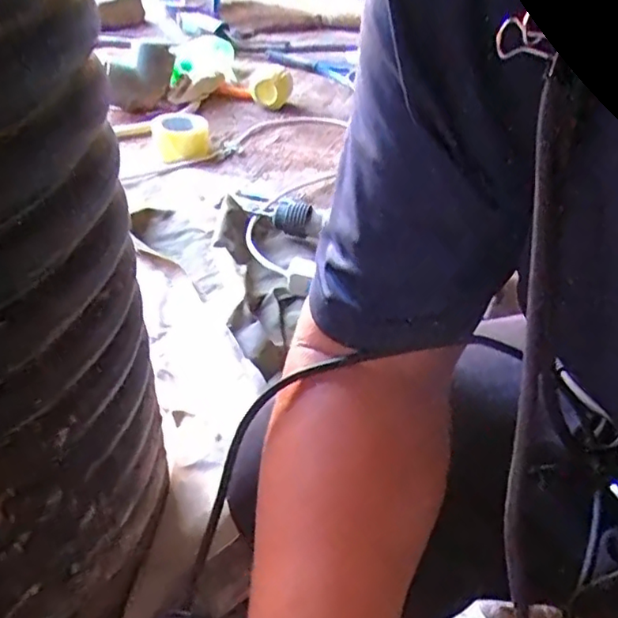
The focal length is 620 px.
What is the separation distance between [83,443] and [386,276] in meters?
0.226

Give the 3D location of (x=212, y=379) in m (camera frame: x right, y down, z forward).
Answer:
(-0.115, 0.085, 0.737)

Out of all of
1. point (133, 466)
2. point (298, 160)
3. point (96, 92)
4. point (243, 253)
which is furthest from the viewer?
point (298, 160)

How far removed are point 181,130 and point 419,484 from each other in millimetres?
970

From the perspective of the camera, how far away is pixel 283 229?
96.3 centimetres

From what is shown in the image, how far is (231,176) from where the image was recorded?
3.678 ft

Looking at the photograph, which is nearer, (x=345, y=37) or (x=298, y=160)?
(x=298, y=160)

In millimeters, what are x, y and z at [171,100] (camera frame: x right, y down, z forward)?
(-273, -415, 1226)

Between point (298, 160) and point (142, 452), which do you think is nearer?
point (142, 452)

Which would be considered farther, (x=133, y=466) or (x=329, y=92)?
(x=329, y=92)

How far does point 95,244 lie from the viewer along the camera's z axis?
353 mm

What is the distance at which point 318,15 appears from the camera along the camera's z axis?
1735mm

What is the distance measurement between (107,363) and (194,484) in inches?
8.12

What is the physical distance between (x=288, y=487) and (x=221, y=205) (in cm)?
71.3

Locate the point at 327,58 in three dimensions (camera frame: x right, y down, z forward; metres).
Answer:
(0.046, -0.615, 1.512)

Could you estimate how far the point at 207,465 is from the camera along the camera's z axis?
0.572m

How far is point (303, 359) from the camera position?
33.2 cm

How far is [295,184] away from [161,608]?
2.653 ft

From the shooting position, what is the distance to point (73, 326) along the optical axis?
350 mm

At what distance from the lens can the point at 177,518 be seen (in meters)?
0.522

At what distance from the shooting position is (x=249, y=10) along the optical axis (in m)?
1.681

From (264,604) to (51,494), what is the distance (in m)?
0.172

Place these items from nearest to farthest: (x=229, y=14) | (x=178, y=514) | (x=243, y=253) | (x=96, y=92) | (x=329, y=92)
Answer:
(x=96, y=92) < (x=178, y=514) < (x=243, y=253) < (x=329, y=92) < (x=229, y=14)
